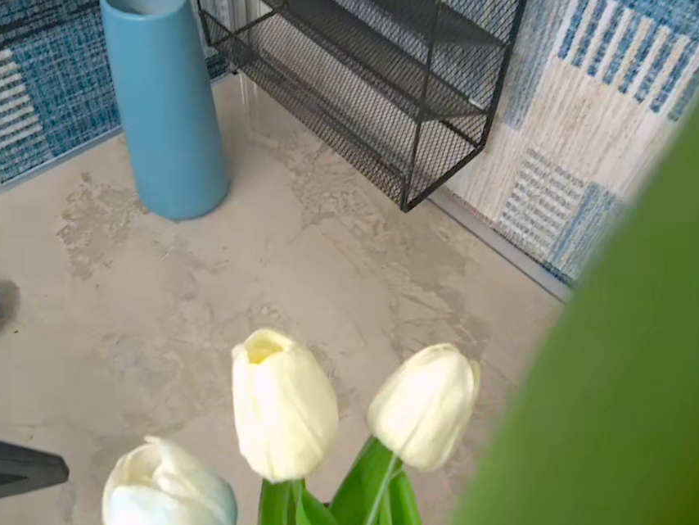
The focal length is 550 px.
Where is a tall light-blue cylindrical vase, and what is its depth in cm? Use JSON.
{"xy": [149, 20], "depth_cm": 44.3}
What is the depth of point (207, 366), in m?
0.51
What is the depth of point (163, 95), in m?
0.49
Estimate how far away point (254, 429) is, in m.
0.17
